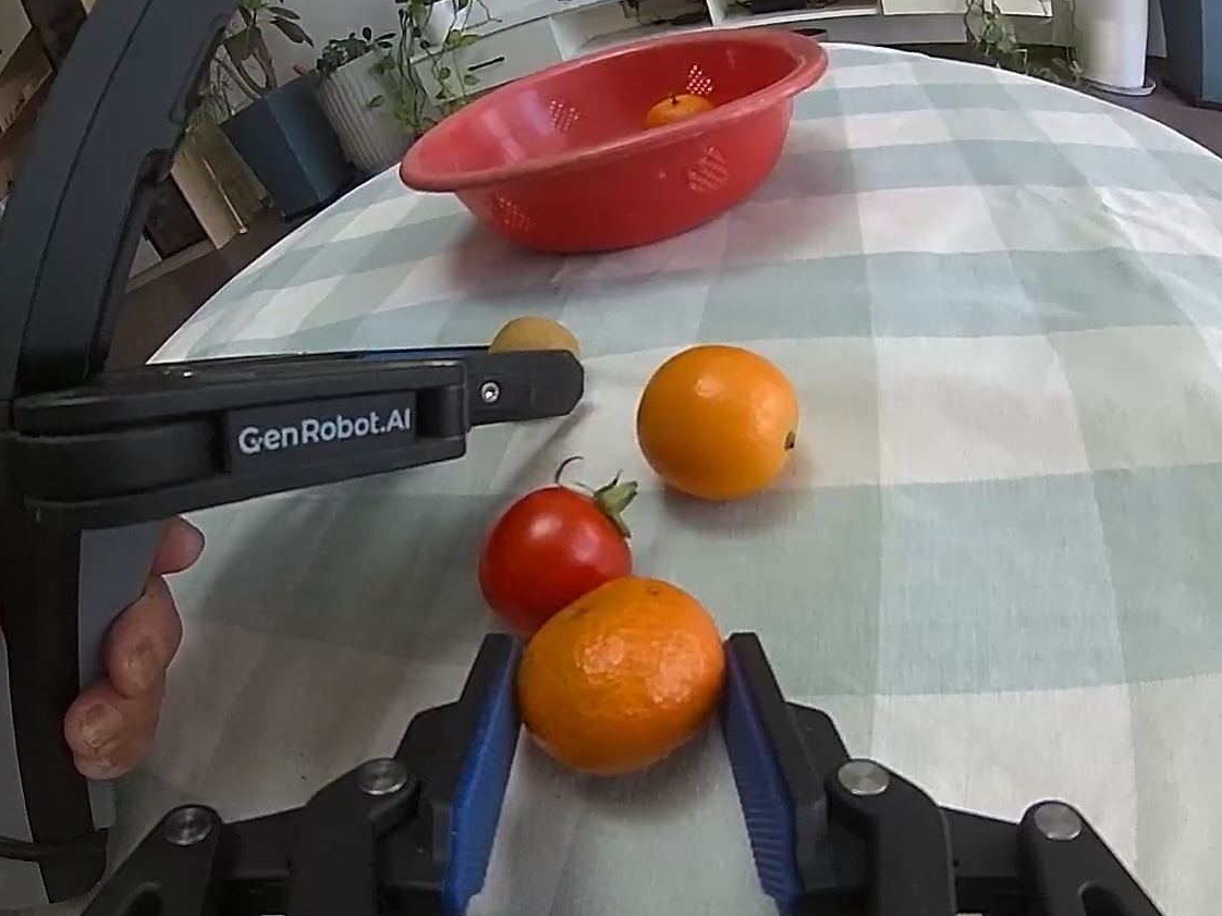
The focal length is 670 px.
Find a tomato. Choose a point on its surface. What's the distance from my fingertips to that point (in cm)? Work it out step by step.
Where the fingertips would meet: at (623, 668), depth ≈ 12.9 cm
Tomato: at (558, 541), depth ≈ 13.4 cm
Ahead = object depth - fingertip depth = 13.4 - 12.9 = 0.5 cm
Right of the fingertips ≈ -1.3 cm
Down from the fingertips ≈ -2.5 cm
Total distance = √(ahead² + right² + down²) = √(0.5² + (-1.3)² + (-2.5)²) = 2.9 cm
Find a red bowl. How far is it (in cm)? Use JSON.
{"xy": [558, 162], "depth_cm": 20.0}
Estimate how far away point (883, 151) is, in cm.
26.8
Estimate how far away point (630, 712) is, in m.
0.105
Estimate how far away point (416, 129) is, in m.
2.032
